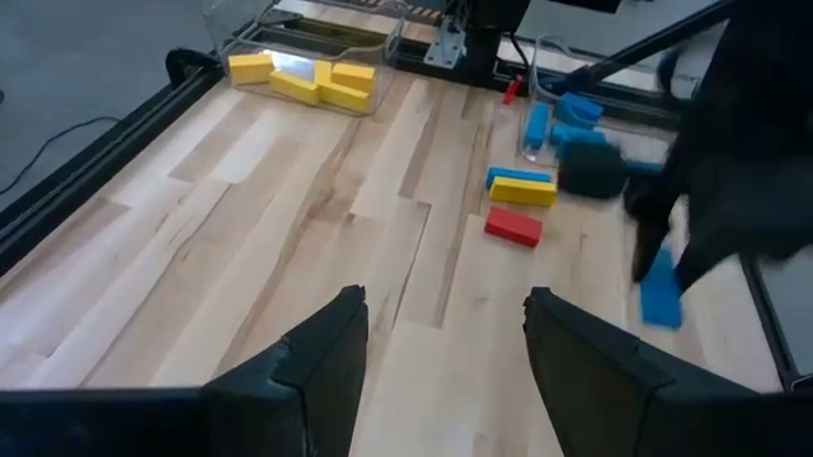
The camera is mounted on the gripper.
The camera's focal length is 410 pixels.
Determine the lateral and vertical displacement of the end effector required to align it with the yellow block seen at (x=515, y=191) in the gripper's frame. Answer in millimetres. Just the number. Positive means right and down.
(113, 65)

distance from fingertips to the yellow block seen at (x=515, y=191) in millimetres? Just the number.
403

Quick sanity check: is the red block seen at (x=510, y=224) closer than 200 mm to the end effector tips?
no

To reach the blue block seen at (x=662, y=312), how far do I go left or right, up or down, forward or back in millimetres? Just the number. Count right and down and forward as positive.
(170, 99, 160)

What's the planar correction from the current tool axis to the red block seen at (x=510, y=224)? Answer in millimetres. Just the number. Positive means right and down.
(100, 93)

